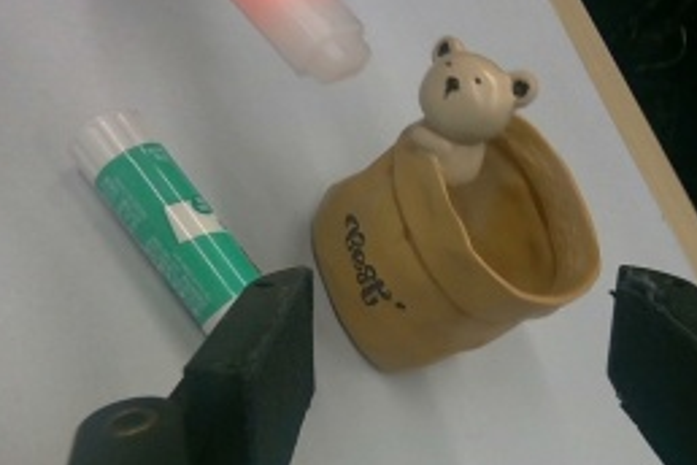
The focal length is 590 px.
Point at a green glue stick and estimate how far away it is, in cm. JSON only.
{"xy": [168, 217], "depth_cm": 17.6}
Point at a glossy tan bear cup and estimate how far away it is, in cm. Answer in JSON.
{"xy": [474, 258], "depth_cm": 16.5}
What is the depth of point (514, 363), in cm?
26.4
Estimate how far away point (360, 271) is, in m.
0.20
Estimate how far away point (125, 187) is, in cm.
17.6
